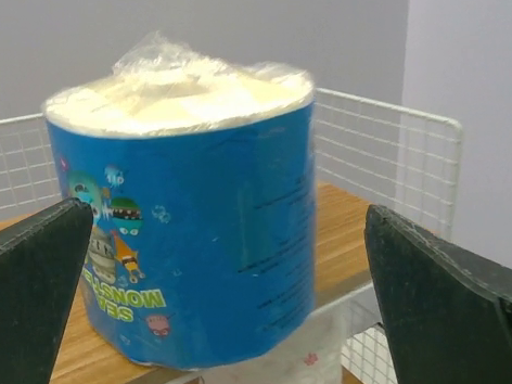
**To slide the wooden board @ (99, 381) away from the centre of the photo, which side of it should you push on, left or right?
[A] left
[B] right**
[B]

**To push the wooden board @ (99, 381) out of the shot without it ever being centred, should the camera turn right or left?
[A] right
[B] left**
[A]

